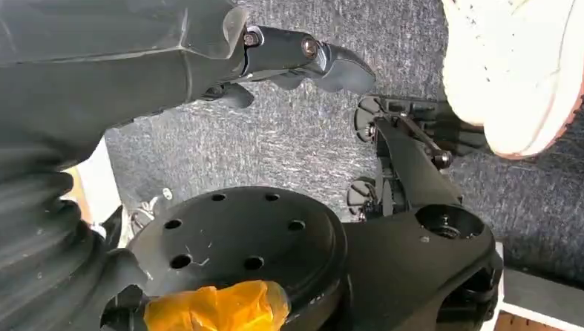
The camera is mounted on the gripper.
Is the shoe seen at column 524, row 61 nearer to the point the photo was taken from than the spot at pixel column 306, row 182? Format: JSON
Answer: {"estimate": true}
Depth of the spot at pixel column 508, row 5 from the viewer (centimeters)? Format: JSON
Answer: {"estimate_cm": 27.4}
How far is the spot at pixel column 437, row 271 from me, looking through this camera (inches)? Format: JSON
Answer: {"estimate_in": 6.8}
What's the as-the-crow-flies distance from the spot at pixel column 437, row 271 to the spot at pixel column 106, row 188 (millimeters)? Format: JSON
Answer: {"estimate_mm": 1227}
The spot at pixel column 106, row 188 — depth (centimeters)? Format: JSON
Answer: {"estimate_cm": 114.4}
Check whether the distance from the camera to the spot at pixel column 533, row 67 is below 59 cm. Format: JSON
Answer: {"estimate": true}
